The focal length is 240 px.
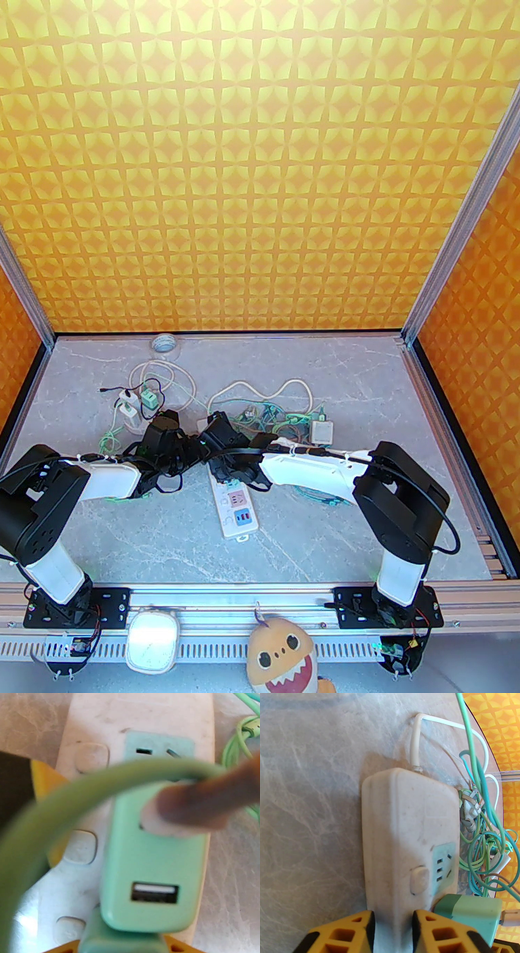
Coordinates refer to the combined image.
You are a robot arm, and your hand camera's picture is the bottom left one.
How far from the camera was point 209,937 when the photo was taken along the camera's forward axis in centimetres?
13.2

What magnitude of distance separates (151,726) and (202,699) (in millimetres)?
37

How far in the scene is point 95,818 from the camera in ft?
0.349

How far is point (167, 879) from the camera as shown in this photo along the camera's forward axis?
0.064 m

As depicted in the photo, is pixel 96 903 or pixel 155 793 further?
pixel 96 903

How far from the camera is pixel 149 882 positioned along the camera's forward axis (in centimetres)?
6.4

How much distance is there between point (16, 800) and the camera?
0.062 m

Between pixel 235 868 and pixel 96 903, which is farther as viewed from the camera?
pixel 235 868

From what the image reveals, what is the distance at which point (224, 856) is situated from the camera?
0.450ft

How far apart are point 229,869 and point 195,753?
0.246 feet

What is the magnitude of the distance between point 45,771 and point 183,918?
0.063 metres

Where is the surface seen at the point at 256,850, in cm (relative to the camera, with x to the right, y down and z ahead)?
(8.4, 1.8, 13.8)

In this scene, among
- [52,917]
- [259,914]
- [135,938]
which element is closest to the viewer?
[135,938]

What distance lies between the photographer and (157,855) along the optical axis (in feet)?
0.213

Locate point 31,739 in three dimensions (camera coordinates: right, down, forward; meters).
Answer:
(-0.066, -0.057, 0.142)

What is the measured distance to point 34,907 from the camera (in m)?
0.131
